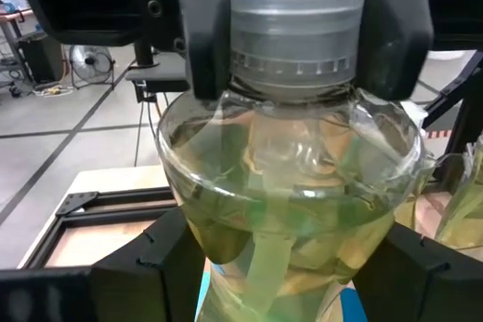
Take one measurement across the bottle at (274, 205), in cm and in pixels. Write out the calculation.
Real size ≈ 4.7 cm
Endpoints: (182, 208), (400, 203)
Size in pixels = sqrt((400 - 182)^2 + (208 - 203)^2) = 218 px
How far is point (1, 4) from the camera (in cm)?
315.2
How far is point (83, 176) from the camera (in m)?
0.66
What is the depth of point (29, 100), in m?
3.26
